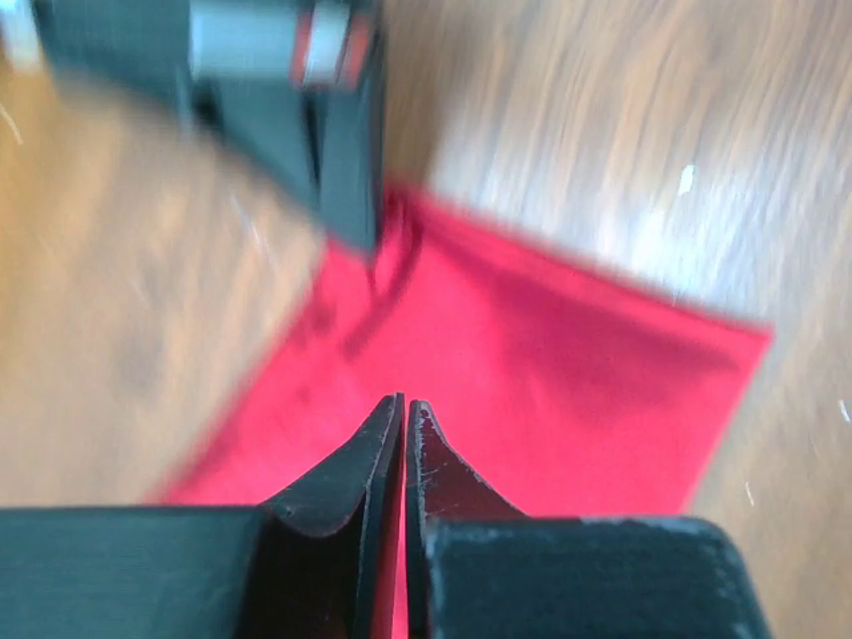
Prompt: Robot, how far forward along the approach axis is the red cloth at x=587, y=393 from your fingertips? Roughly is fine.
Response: I'd say 0.04 meters.

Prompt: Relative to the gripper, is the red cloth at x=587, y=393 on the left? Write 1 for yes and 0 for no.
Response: 0

